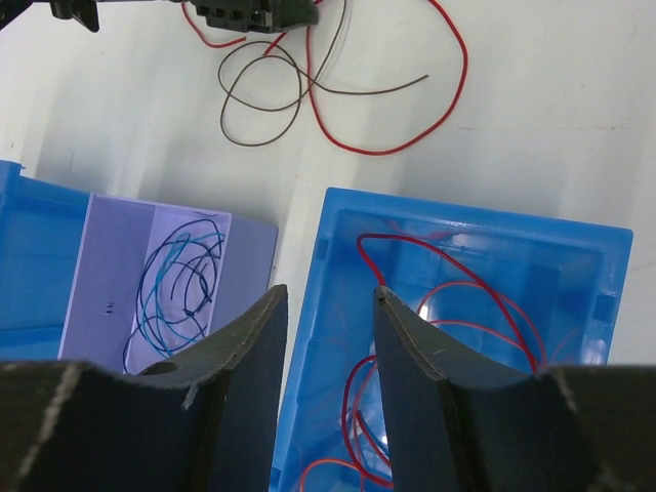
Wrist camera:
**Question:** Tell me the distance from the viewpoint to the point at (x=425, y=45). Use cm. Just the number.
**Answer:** 33.5

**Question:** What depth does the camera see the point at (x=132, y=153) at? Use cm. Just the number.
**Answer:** 46.4

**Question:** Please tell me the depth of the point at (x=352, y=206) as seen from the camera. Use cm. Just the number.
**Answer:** 22.8

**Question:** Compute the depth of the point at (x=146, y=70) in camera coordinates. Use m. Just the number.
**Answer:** 0.470

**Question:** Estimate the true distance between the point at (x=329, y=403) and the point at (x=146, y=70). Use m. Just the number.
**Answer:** 0.432

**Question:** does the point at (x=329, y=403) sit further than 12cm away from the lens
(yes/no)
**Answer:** yes

